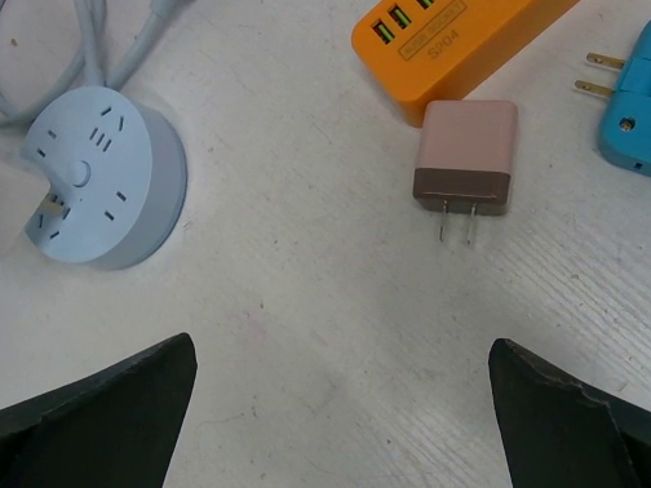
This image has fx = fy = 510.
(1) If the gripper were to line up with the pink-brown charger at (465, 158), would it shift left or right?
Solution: Right.
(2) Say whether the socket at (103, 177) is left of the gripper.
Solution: Yes.
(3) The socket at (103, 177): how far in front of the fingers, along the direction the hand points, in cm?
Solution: 14cm.
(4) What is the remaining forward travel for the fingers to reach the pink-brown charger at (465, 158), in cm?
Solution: 10cm.
